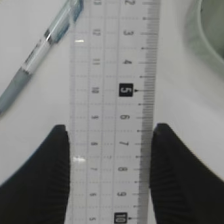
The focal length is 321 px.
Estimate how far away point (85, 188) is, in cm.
12.6
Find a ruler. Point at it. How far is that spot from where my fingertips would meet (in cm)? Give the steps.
Where the fingertips would meet: pixel (109, 133), depth ≈ 12.1 cm
Ruler: pixel (112, 72), depth ≈ 11.7 cm
Forward = object depth − fingertip depth = 11.7 − 12.1 = -0.4 cm
Right of the fingertips ≈ 0.1 cm
Down from the fingertips ≈ -2.3 cm
Distance = √(forward² + right² + down²) = √((-0.4)² + 0.1² + (-2.3)²) = 2.3 cm
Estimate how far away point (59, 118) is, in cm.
29.4
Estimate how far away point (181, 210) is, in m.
0.074
